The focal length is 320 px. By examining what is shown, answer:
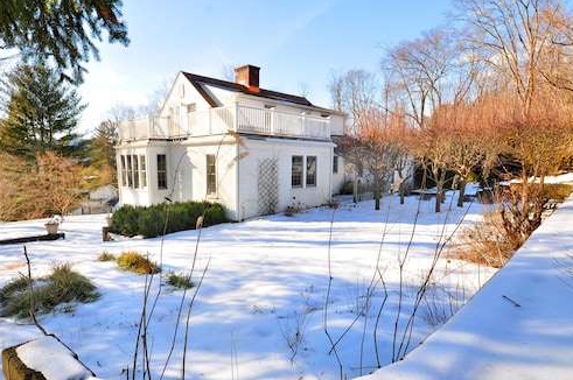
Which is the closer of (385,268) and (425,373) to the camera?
(425,373)

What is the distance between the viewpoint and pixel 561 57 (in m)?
22.8

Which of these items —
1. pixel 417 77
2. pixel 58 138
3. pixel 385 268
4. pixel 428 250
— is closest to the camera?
pixel 385 268

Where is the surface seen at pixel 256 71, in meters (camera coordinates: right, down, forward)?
(-1.85, -6.83, 19.19)

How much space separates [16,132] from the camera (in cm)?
1908

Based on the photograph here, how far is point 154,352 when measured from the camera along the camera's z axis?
2943 millimetres

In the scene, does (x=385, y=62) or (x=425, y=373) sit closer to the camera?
(x=425, y=373)

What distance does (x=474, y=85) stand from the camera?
93.2 ft

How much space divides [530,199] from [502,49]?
23.1 m

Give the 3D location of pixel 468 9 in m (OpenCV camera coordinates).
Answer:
(13.45, -13.37, 26.36)

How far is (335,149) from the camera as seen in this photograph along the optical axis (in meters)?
18.5

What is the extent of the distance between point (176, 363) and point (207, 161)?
10.2m

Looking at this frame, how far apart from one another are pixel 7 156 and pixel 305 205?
1876 centimetres

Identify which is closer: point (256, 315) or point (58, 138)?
point (256, 315)

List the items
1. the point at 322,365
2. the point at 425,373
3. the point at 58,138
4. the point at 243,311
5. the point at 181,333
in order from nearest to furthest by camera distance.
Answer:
the point at 425,373, the point at 322,365, the point at 181,333, the point at 243,311, the point at 58,138

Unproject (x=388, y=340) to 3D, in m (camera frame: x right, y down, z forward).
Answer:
(1.00, 1.51, 3.24)

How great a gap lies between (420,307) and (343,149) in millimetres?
13188

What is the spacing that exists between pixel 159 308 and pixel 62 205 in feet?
59.9

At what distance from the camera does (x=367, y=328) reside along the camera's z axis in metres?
3.48

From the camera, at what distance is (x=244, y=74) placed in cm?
1913

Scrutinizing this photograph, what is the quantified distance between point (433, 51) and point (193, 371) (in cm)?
3177

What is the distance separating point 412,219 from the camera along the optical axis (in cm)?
1212

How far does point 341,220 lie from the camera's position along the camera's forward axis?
471 inches
